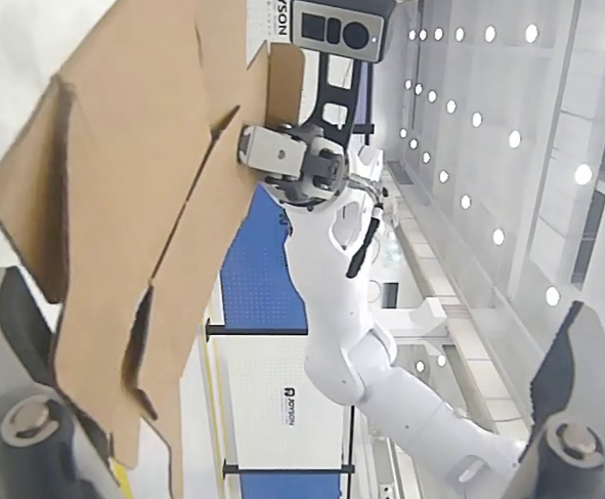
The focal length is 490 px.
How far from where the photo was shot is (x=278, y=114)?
11.36 inches

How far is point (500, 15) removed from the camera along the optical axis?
19.758ft

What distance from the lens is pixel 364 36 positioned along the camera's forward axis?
321mm

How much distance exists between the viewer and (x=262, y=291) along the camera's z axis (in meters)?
3.497

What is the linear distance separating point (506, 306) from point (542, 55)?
110.98 inches

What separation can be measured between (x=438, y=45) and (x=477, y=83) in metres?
0.922

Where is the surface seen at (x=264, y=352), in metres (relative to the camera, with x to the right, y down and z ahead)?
(-0.286, 0.782, 3.684)

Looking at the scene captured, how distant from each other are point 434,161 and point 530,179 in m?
2.113

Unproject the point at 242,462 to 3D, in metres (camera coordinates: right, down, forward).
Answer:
(-0.492, 1.725, 3.877)

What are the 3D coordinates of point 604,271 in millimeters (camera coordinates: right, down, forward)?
(2832, 196, 4461)

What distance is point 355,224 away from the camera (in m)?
0.399

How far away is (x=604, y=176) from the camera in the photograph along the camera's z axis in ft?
15.038

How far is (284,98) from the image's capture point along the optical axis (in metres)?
0.283

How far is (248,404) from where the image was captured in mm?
3780

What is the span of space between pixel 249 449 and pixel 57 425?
4.105 metres

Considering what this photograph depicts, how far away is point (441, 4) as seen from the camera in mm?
6808
